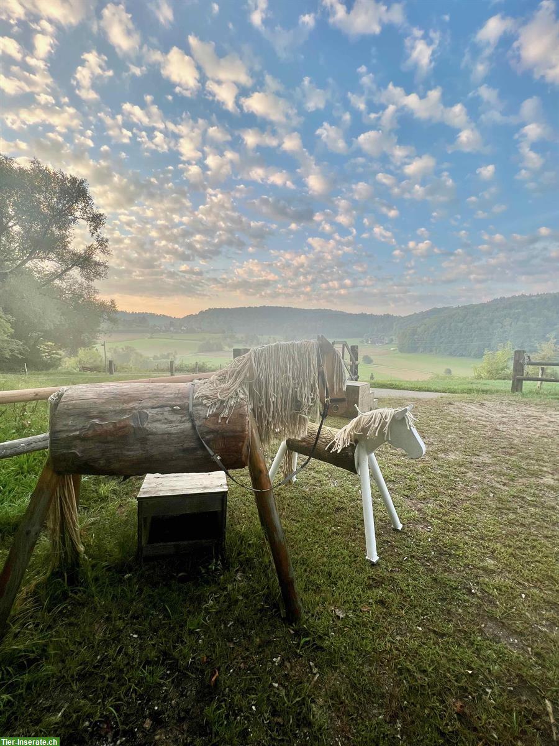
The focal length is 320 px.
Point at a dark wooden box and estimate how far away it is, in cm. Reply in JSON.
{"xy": [181, 513], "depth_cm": 163.5}
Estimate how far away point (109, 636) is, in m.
1.32
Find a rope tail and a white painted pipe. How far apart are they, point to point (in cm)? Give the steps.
Rope tail: pixel (63, 510), depth: about 152.9 cm
White painted pipe: pixel (366, 502), depth: about 176.3 cm
Offset in the image plane: about 149.4 cm
Depth offset = 176.3 - 152.9 = 23.4 cm
Straight-line distance = sqrt(offset in the image plane^2 + depth offset^2) = sqrt(149.4^2 + 23.4^2) = 151.2 cm
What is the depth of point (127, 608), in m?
1.43
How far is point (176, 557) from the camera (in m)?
1.71
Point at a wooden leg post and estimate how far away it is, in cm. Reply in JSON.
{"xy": [272, 525], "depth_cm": 137.3}
